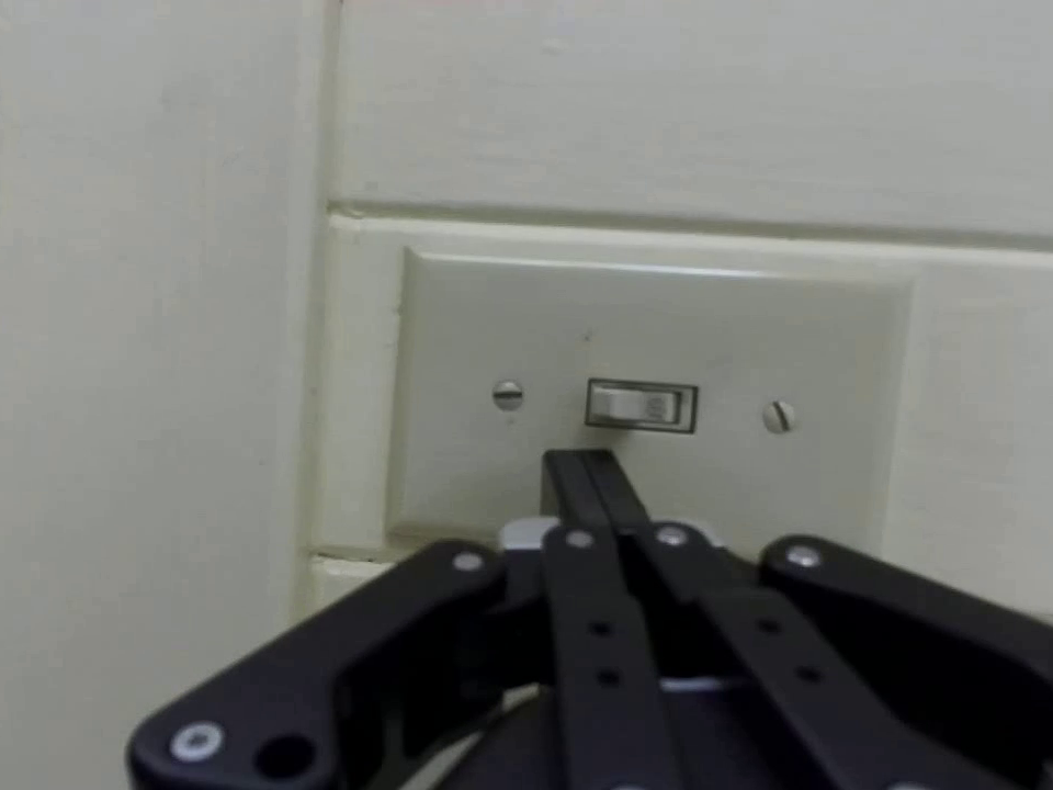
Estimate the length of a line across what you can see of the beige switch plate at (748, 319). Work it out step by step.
Actual size ≈ 12.7 cm
Edges: (324, 384), (895, 407)
Size in pixels = √((895 − 324)² + (407 − 384)²) = 571 px
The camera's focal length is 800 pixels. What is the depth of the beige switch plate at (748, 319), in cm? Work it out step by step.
Distance from the camera = focal length × actual size / size in pixels = 800 × 12.7 / 571 = 17.8 cm
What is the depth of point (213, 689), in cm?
9.3
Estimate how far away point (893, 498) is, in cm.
17.9
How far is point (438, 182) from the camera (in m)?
0.18
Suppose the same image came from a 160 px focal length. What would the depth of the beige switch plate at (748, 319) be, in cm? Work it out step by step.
Distance from the camera = focal length × actual size / size in pixels = 160 × 12.7 / 571 = 3.6 cm
